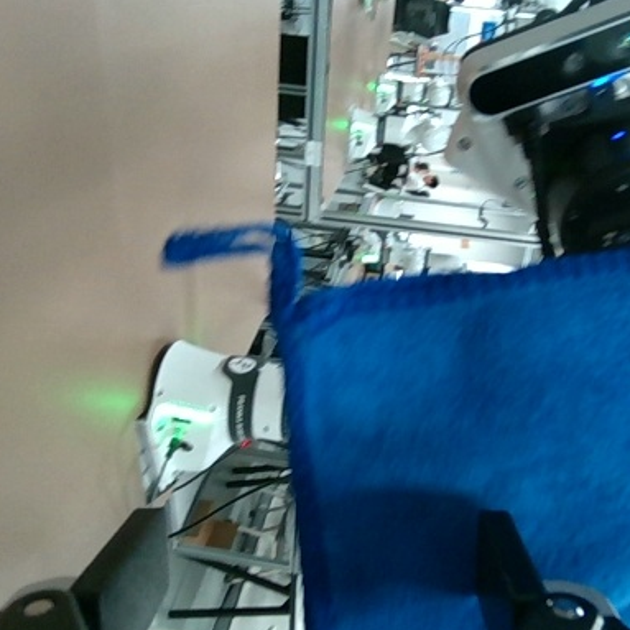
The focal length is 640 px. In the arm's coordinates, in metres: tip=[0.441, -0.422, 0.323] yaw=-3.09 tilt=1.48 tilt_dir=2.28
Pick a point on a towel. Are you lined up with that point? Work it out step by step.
Towel: pixel (555, 392)
Going straight down, the gripper lands at: (322, 557)
Gap right in the image: about 0.035 m
Gap up in the image: about 0.038 m
Image right, in the arm's axes = (cos(yaw), sin(yaw)) = (cos(-3.09), sin(-3.09)) = (-0.999, -0.052)
Image up, in the arm's axes = (-sin(yaw), cos(yaw)) = (0.052, -0.999)
Move = gap right * image right + gap up * image up = 0.035 * (-0.999, -0.052) + 0.038 * (0.052, -0.999) = (-0.033, -0.040) m
Goal = tip + move = (0.441, -0.422) + (-0.033, -0.040) = (0.408, -0.462) m
Length of the move = sqrt((-0.033)^2 + (-0.040)^2) = 0.052 m
Lined up (within 0.02 m)? 0.052 >= 0.02, so no
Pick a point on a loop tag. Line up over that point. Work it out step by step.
Loop tag: pixel (217, 244)
Going straight down, the gripper lands at: (322, 557)
Gap right in the image: about 0.057 m (as if seen from straight overhead; perspective puts the point's pixel left of the landing spot)
Gap up in the image: about 0.052 m
Image right, in the arm's axes = (cos(yaw), sin(yaw)) = (cos(-3.09), sin(-3.09)) = (-0.999, -0.052)
Image up, in the arm's axes = (-sin(yaw), cos(yaw)) = (0.052, -0.999)
Move = gap right * image right + gap up * image up = 0.057 * (-0.999, -0.052) + 0.052 * (0.052, -0.999) = (-0.054, -0.055) m
Goal = tip + move = (0.441, -0.422) + (-0.054, -0.055) = (0.387, -0.477) m
Length of the move = sqrt((-0.054)^2 + (-0.055)^2) = 0.077 m
Already lined up (within 0.02 m)? 0.077 >= 0.02, so no
